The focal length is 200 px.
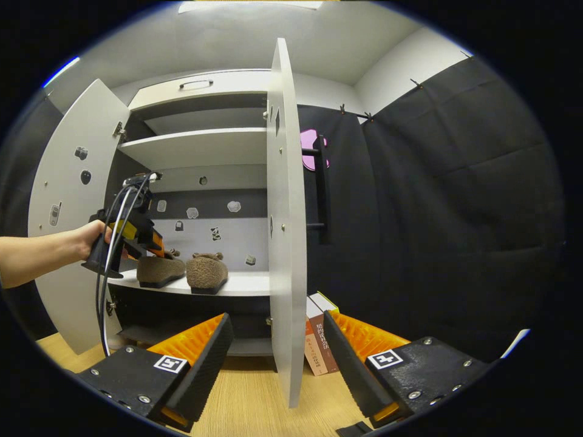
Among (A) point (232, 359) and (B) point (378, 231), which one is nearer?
(A) point (232, 359)

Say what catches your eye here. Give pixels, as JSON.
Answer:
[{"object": "wooden floor", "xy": [248, 400]}]

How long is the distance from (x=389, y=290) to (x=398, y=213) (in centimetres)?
42.4

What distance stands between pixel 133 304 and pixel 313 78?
2.465 metres

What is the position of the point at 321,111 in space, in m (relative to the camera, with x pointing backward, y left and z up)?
(-0.997, -0.197, 0.732)

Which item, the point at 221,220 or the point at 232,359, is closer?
the point at 232,359

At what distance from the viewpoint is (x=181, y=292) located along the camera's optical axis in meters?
0.362

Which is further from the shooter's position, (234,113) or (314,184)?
(314,184)

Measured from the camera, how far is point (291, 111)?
190 millimetres

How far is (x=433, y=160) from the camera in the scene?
0.612m

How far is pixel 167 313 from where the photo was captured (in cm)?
51.8

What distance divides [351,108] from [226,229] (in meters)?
1.753

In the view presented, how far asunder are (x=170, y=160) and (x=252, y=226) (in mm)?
418

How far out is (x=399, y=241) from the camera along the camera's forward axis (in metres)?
0.805

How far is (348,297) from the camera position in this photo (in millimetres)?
830

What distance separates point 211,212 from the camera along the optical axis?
2.269ft

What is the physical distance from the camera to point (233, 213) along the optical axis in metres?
0.710

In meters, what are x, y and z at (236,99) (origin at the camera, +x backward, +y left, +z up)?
(-0.464, 0.155, 0.412)
